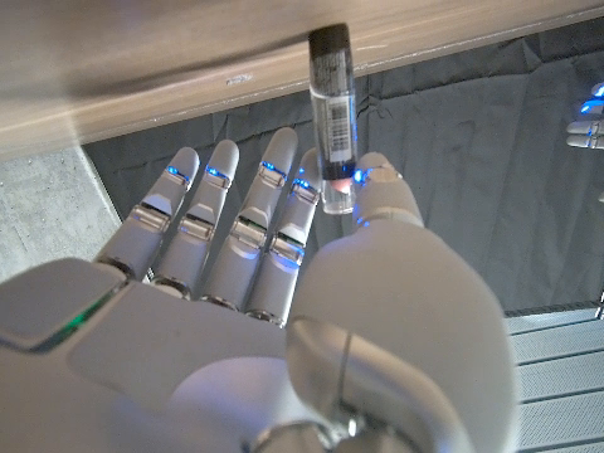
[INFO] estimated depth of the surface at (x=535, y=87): 30 in
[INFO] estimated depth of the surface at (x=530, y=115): 31 in
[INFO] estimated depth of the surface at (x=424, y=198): 35 in
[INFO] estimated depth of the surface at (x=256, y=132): 29 in
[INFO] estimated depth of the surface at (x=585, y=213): 36 in
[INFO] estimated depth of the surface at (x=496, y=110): 31 in
